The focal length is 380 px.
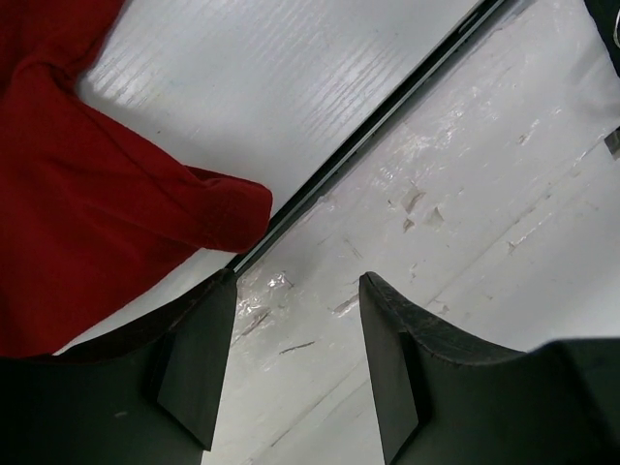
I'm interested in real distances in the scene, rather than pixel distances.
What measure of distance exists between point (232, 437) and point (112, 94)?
17.9 cm

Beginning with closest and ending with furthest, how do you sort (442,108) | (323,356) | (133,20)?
(133,20)
(442,108)
(323,356)

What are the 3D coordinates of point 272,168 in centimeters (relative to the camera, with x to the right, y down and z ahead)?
(-1.7, -3.0, 16.2)

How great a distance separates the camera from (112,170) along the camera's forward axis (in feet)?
0.460

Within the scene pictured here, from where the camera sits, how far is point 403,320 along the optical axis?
0.094 metres

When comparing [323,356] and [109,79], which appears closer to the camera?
[109,79]

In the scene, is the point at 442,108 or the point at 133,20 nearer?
the point at 133,20

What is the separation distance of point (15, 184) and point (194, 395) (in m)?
0.106

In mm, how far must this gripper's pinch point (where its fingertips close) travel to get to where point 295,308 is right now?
42

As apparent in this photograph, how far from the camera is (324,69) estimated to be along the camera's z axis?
15.2cm

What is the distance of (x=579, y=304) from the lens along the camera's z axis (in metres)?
0.235

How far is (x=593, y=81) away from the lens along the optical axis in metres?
0.179

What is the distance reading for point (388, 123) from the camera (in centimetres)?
16.6

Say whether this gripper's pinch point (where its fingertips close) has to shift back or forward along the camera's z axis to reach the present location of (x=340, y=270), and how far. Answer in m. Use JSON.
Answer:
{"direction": "forward", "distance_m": 0.036}

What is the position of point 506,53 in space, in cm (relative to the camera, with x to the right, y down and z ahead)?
(8.5, -8.1, 16.5)

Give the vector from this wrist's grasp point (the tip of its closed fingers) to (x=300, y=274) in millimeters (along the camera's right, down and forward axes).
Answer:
(0, 1, 32)

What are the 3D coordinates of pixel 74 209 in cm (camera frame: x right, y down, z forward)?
(-9.1, -1.1, 14.4)

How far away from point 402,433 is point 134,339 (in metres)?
0.063

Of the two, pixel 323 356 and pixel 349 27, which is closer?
pixel 349 27

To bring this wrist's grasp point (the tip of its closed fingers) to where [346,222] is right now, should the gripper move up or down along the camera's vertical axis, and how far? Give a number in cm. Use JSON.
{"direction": "up", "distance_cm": 2.4}

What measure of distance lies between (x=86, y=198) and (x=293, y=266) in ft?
0.293

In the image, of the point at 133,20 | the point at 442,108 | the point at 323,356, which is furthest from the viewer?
the point at 323,356

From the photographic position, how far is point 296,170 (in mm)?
164

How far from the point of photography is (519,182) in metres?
0.190

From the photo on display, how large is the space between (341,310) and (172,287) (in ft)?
0.270

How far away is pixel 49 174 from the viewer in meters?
0.138

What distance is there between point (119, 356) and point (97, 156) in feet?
0.320
